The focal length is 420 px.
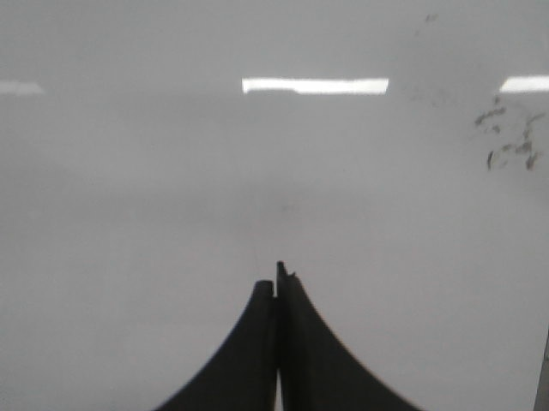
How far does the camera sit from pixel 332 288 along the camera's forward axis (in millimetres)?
357

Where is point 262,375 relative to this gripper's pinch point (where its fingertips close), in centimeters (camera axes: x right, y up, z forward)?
(-0.5, 0.2, -4.5)

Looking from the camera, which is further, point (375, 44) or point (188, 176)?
point (188, 176)

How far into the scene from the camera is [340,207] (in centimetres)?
34.0

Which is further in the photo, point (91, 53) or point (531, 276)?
point (531, 276)

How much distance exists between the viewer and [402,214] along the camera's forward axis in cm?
34.1

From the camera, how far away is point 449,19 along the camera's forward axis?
0.308m

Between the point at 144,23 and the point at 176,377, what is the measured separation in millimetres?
295

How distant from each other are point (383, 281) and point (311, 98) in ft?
0.532

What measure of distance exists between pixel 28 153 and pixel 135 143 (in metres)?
0.084

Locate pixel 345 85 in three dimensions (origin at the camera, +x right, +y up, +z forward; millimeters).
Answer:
(55, 83, 319)

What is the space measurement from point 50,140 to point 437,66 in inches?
11.77

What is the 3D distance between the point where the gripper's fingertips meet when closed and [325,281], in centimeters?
24.6

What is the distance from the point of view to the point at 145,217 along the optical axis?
13.50 inches

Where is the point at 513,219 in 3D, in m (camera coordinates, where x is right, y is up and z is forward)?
(0.194, -0.019, 0.343)

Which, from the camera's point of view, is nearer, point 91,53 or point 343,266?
point 91,53

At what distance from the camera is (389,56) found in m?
0.314

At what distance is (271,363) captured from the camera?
0.243 ft

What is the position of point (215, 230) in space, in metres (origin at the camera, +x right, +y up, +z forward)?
(-0.046, -0.029, 0.345)

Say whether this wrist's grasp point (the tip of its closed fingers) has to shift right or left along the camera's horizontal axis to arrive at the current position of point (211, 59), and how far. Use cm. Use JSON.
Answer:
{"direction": "left", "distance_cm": 4.8}

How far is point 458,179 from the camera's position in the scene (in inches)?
13.18

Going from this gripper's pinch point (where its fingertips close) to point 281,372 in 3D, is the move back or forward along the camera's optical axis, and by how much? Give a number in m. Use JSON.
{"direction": "back", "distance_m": 0.025}

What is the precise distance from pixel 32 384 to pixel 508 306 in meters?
0.421

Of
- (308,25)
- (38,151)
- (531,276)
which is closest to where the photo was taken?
(308,25)

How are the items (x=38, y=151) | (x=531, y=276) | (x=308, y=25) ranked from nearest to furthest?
(x=308, y=25) → (x=38, y=151) → (x=531, y=276)

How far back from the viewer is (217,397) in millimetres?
64

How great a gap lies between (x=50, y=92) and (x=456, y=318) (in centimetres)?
37.4
